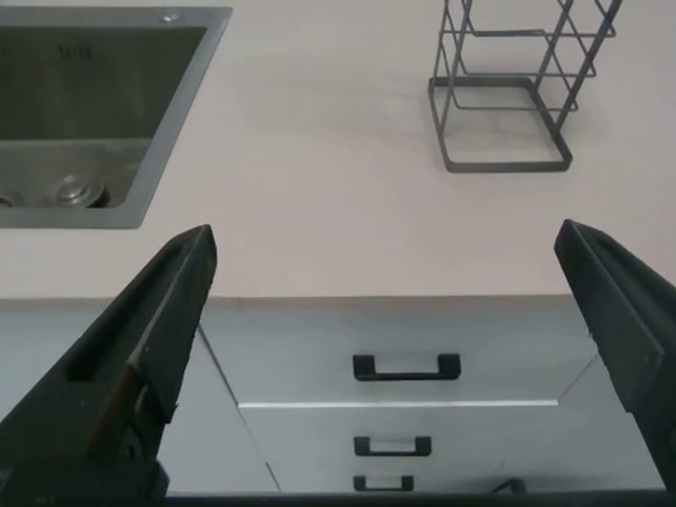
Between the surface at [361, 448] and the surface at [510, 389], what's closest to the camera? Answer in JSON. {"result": "surface at [510, 389]"}
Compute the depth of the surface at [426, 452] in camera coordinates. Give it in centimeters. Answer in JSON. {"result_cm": 61.7}
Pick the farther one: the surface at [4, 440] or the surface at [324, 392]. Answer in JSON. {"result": "surface at [324, 392]"}
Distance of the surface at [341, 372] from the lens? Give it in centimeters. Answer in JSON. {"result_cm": 43.4}
